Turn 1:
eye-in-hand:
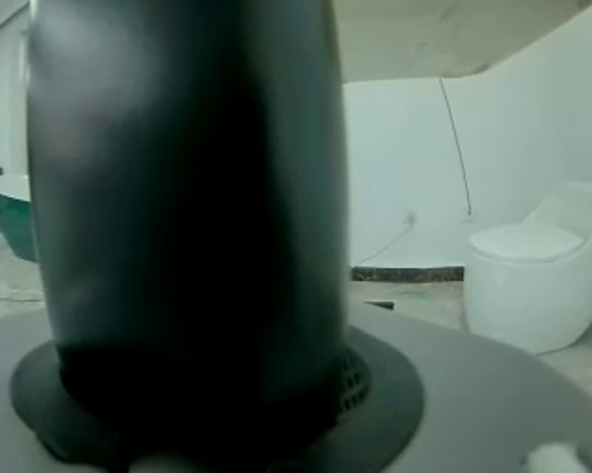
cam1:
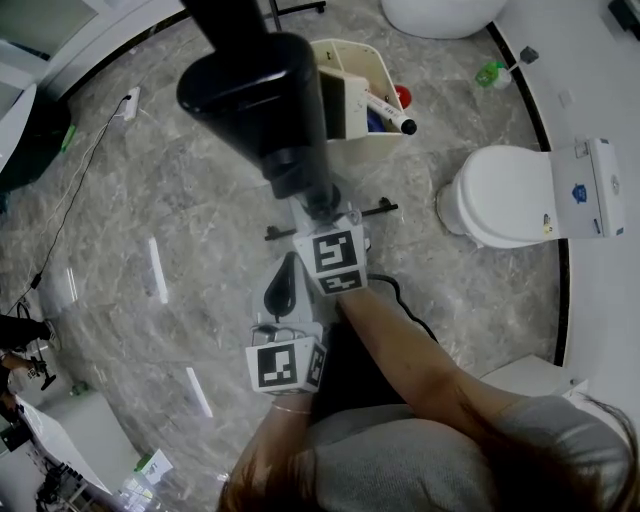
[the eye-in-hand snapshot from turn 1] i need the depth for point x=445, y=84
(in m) 1.30 m
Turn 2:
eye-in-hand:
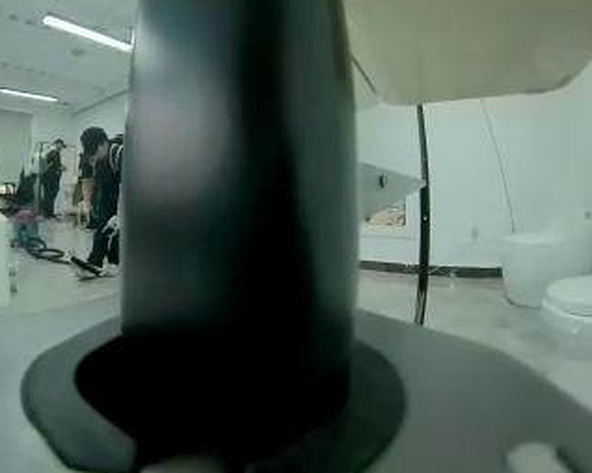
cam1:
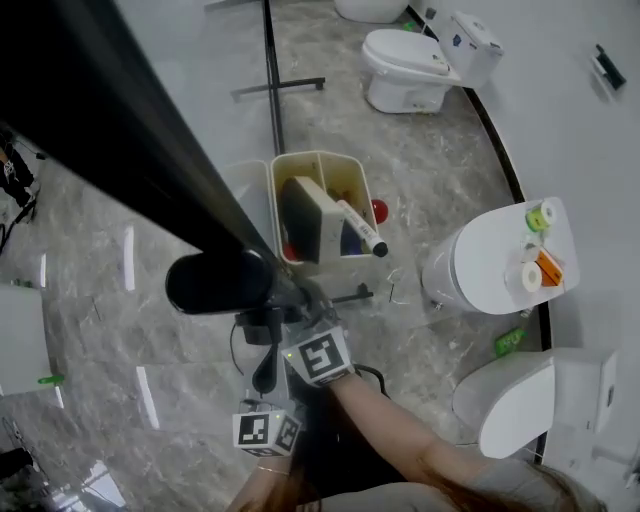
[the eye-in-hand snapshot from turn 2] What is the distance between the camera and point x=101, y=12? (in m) 1.89 m
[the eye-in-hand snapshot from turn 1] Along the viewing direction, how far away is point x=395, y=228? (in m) 1.55 m
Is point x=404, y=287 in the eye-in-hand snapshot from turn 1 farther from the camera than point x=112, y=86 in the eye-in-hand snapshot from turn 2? no
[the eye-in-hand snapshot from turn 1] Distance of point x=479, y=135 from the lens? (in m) 1.35 m
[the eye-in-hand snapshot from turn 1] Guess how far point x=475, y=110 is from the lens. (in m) 1.32 m
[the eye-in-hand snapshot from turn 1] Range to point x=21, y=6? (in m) 1.37 m
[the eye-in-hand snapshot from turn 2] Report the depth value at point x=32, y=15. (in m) 1.56 m
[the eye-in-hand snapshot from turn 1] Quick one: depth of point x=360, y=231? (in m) 1.59 m
